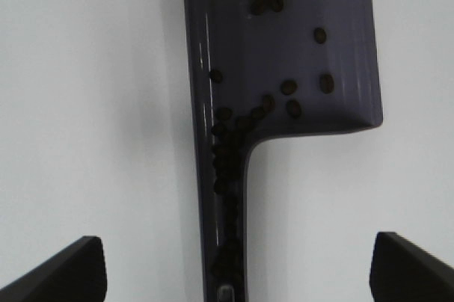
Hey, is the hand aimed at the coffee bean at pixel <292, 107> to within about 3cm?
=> No.
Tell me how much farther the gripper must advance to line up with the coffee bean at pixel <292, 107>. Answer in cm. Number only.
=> 11.8
